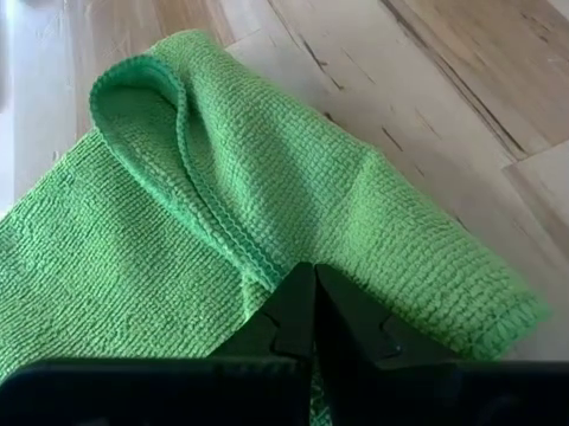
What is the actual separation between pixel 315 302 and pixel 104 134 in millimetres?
94

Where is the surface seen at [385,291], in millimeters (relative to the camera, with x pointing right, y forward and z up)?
(24, 92, -19)

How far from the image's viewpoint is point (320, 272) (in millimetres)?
97

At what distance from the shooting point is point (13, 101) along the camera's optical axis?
0.187 metres

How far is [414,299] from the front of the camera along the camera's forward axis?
89mm

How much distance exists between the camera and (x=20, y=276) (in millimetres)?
133

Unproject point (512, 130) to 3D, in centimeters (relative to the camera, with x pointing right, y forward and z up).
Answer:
(6.7, 11.2, 2.4)

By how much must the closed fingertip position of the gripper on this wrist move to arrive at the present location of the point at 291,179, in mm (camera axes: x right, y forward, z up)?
(-8, 1, 30)

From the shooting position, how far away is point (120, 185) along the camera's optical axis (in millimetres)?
133

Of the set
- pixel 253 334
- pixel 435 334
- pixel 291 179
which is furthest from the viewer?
pixel 291 179

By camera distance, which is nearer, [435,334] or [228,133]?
[435,334]

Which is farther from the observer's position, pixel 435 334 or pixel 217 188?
pixel 217 188

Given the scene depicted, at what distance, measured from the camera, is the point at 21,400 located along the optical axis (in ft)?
0.113

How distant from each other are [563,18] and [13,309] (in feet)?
0.667

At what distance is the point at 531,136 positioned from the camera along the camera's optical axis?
110 millimetres

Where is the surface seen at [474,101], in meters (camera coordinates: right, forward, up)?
(0.059, 0.119, 0.035)

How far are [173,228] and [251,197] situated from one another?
0.103ft

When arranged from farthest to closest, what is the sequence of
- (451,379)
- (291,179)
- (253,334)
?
(291,179)
(253,334)
(451,379)

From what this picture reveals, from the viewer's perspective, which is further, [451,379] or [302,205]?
[302,205]

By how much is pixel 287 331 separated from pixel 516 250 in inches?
2.79

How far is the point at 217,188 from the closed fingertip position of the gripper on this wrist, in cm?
4.2

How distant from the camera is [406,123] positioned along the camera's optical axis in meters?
0.123

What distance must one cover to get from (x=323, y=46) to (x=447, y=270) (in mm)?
97

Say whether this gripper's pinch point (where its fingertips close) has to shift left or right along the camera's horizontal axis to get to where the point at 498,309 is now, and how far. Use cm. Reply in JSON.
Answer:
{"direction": "right", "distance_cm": 3.6}

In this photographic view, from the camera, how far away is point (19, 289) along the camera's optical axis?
0.132m

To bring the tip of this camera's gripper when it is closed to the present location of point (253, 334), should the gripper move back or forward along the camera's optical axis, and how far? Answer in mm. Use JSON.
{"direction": "back", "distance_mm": 44}
